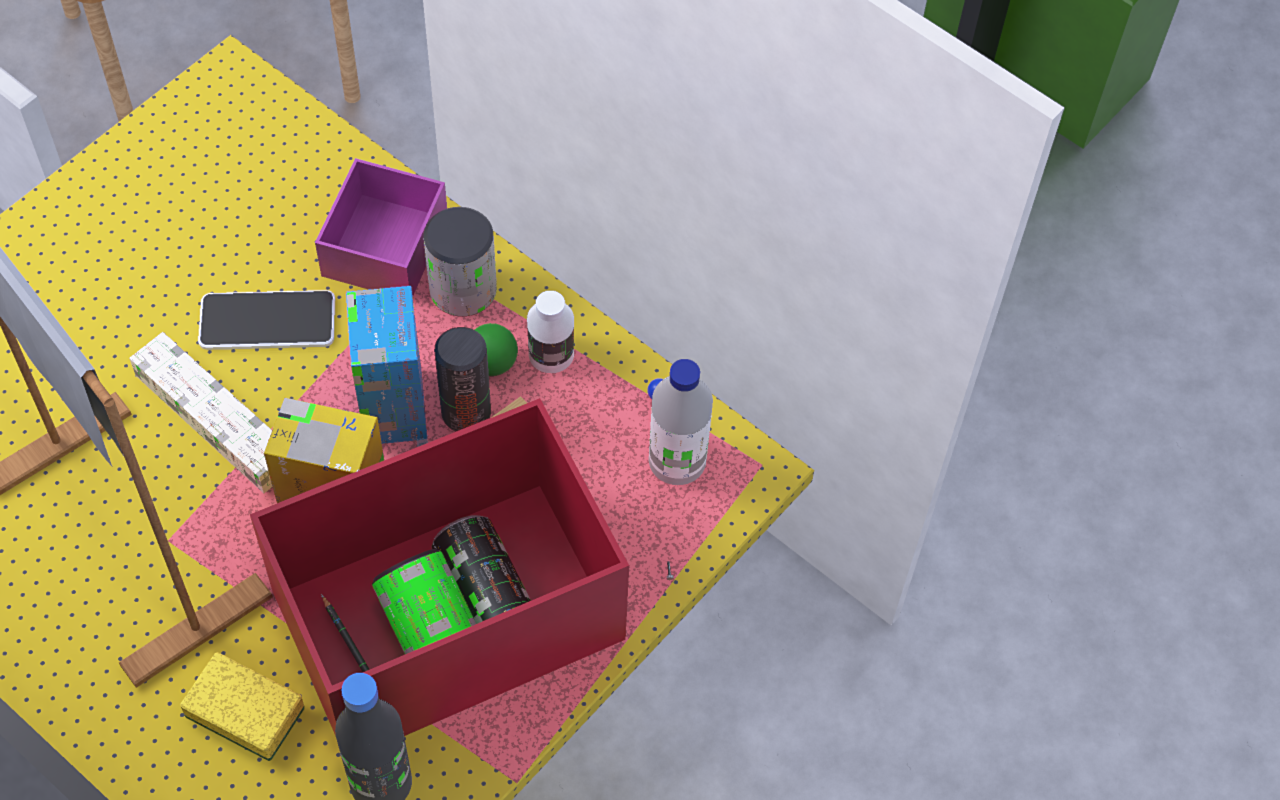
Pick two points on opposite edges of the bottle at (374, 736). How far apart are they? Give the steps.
True size ≈ 5.8 cm
Edges: (338, 744), (402, 731)
Apparent size = sqrt((402 - 338)^2 + (744 - 731)^2) = 65 px
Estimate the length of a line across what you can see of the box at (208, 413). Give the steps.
True size ≈ 5.3 cm
Edges: (194, 429), (228, 392)
Apparent size = sqrt((228 - 194)^2 + (429 - 392)^2) = 50 px
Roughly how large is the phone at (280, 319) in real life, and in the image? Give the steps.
True size ≈ 14.5 cm
Edges: (200, 321), (334, 318)
Apparent size = sqrt((334 - 200)^2 + (321 - 318)^2) = 134 px
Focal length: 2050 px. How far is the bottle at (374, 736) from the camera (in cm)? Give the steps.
Distance from the camera = focal length * true size / apparent size = 2050 * 5.8 / 65 = 182.9 cm
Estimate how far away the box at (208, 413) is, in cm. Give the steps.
Distance from the camera = focal length * true size / apparent size = 2050 * 5.3 / 50 = 217.3 cm
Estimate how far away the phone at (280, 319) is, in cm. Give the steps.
Distance from the camera = focal length * true size / apparent size = 2050 * 14.5 / 134 = 221.8 cm
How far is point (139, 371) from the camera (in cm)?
217.7
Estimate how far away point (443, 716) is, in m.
2.008
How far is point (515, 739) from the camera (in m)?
2.005
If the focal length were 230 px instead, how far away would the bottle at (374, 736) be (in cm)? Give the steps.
Distance from the camera = focal length * true size / apparent size = 230 * 5.8 / 65 = 20.5 cm
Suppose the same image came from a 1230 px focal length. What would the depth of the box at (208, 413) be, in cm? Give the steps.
Distance from the camera = focal length * true size / apparent size = 1230 * 5.3 / 50 = 130.4 cm
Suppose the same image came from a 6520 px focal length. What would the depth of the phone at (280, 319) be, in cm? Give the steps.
Distance from the camera = focal length * true size / apparent size = 6520 * 14.5 / 134 = 705.5 cm
